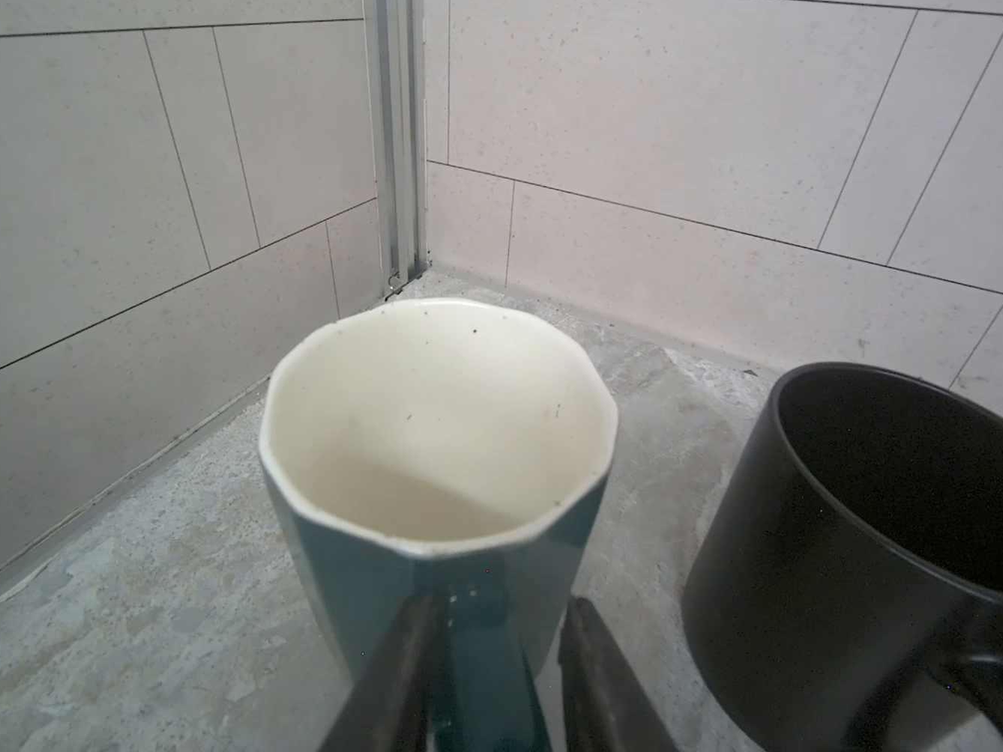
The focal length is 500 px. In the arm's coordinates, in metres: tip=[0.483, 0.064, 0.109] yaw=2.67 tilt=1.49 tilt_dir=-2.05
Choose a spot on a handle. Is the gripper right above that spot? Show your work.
Handle: at (993, 678)
Where the gripper would land: (487, 622)
Gap right in the picture ≈ 0.111 m
Gap up in the picture ≈ 0.000 m
Picture right, in the arm's axes = (cos(yaw), sin(yaw)) = (cos(2.67), sin(2.67)) = (-0.891, 0.454)
Picture up, in the arm's axes = (-sin(yaw), cos(yaw)) = (-0.454, -0.891)
Move = gap right * picture right + gap up * picture up = 0.111 * (-0.891, 0.454) + 0.000 * (-0.454, -0.891) = (-0.099, 0.050) m
Target = tip + move = (0.483, 0.064) + (-0.099, 0.050) = (0.384, 0.114) m
Distance to move = sqrt((-0.099)^2 + 0.050^2) = 0.111 m
Lined up (within 0.02 m)? 0.111 >= 0.02, so no
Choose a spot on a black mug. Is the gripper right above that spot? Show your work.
Black mug: at (843, 553)
Where the gripper would land: (487, 622)
Gap right in the picture ≈ 0.087 m
Gap up in the picture ≈ 0.022 m
Picture right, in the arm's axes = (cos(yaw), sin(yaw)) = (cos(2.67), sin(2.67)) = (-0.891, 0.454)
Picture up, in the arm's axes = (-sin(yaw), cos(yaw)) = (-0.454, -0.891)
Move = gap right * picture right + gap up * picture up = 0.087 * (-0.891, 0.454) + 0.022 * (-0.454, -0.891) = (-0.088, 0.020) m
Target = tip + move = (0.483, 0.064) + (-0.088, 0.020) = (0.395, 0.084) m
Distance to move = sqrt((-0.088)^2 + 0.020^2) = 0.090 m
Lined up (within 0.02 m)? 0.090 >= 0.02, so no
